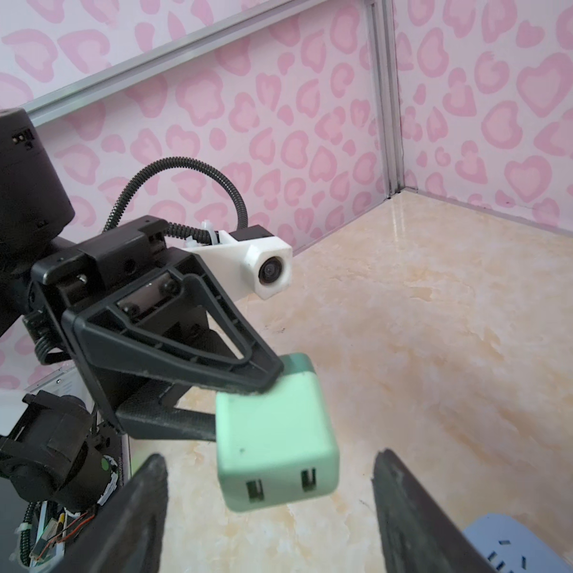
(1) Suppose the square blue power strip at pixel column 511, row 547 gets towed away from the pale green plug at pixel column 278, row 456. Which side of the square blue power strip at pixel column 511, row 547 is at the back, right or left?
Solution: Left
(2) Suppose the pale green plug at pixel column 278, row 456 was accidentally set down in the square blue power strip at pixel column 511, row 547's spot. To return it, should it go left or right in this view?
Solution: Left
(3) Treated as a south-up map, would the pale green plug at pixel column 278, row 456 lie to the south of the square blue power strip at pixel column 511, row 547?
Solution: Yes
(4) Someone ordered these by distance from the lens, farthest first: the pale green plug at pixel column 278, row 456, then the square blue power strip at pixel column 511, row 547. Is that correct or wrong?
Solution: Wrong
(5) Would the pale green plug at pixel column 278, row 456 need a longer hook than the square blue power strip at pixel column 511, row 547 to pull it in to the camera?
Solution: No
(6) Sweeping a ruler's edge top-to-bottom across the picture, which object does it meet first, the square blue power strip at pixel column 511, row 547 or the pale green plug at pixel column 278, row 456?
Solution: The pale green plug
